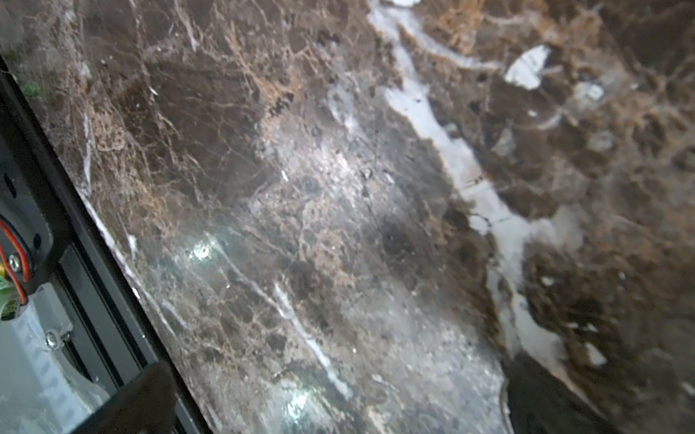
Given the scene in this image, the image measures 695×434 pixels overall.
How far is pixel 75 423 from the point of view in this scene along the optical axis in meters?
0.221

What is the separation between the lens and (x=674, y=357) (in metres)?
0.088

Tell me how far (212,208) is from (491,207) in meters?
0.106

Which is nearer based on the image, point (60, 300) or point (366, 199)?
point (366, 199)

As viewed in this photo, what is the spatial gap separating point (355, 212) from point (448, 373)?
5.6 centimetres

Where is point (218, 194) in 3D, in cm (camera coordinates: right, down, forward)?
(-5.3, -0.9, 13.8)

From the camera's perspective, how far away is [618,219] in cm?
8.5

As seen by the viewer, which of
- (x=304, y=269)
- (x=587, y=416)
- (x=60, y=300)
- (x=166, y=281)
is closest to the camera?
(x=587, y=416)

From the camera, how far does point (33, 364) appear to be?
233 millimetres

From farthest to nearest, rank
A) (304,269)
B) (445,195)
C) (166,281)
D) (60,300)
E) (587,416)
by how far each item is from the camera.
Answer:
(60,300) > (166,281) > (304,269) > (445,195) > (587,416)

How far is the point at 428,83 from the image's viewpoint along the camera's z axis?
9.5 cm

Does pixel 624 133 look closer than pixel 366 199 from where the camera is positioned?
Yes

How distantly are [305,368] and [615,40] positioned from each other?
0.445ft

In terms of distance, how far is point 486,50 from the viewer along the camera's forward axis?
88mm

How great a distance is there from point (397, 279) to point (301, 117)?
6.0 centimetres

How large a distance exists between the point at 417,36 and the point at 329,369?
0.365 feet

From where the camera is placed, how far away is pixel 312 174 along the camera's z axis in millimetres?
117

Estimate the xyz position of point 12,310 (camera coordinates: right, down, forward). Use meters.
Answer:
(-0.187, 0.048, 0.190)

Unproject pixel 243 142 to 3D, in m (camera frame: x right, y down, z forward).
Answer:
(-0.039, -0.027, 0.127)

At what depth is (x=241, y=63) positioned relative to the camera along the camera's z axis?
4.70 inches

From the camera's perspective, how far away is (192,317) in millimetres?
161

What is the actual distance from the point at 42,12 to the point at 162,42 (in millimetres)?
91

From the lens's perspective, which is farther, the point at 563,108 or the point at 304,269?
the point at 304,269
